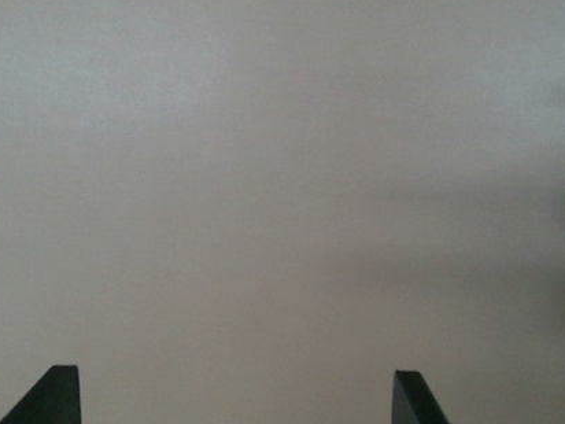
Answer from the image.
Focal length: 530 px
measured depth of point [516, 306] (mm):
639
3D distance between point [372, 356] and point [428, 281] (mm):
112
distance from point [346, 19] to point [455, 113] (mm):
162
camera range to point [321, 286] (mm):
634
